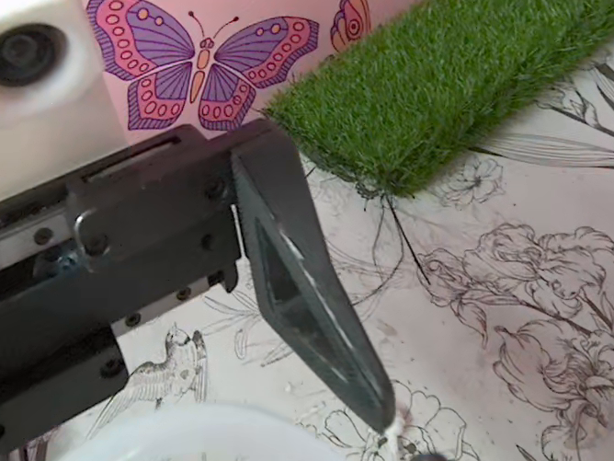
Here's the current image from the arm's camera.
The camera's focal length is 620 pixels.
1. For this image, determine the depth of the point at (438, 420). (Unit: cm)
46.6 centimetres
2. Camera-to-point at (515, 433) range in cm?
44.8 centimetres
3. how far the point at (500, 163) from the point at (358, 107)
(Unit: cm)
14.4 centimetres
4. Guess how far the point at (358, 107) is from the lens. (Unit: cm)
64.1 centimetres
